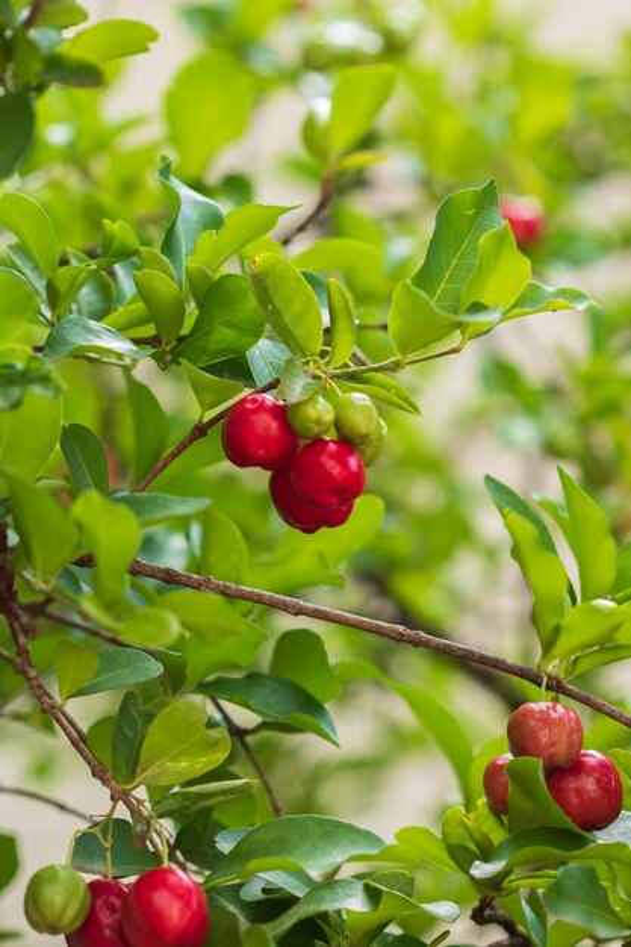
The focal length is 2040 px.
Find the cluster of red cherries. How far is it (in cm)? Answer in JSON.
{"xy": [307, 453], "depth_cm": 54.5}
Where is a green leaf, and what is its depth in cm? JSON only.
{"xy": [297, 847], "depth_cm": 54.3}
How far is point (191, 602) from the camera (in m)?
0.503
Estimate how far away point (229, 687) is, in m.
0.632
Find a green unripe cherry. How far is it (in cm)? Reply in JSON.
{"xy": [56, 900], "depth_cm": 51.5}
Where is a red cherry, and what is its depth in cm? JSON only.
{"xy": [301, 507], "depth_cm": 55.8}
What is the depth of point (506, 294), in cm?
56.3
